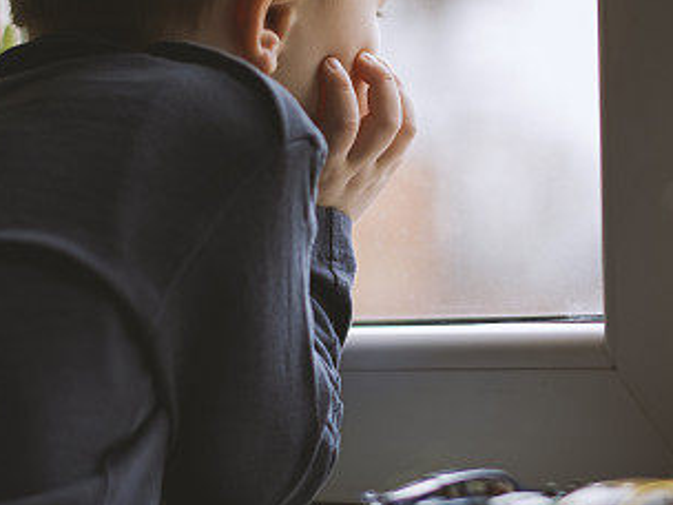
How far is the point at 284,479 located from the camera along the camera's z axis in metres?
0.78

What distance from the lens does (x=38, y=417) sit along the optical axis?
69cm

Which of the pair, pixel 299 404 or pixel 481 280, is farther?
pixel 481 280

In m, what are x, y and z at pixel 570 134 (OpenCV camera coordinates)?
(0.15, -0.08, 0.96)

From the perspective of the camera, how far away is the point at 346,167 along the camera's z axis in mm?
925

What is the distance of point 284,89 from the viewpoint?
2.73 ft

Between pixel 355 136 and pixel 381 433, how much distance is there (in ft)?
0.64

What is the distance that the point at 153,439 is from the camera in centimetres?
72

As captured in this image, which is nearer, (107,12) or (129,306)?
(129,306)

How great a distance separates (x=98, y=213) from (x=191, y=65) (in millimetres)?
107

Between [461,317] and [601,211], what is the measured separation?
0.16 m

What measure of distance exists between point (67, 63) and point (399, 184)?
1.07 ft

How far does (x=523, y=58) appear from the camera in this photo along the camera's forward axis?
0.99 metres

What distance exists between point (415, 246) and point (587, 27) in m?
0.21

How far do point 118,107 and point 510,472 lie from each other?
326mm

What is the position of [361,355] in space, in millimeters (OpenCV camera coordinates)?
(17, 68, 992)

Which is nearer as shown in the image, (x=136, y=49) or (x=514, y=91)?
(x=136, y=49)

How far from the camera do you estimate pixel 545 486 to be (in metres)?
0.83

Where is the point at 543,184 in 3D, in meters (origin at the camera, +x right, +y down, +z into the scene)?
(0.14, -0.04, 0.98)

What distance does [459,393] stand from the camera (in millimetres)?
930

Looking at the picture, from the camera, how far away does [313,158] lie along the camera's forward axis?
2.48 ft
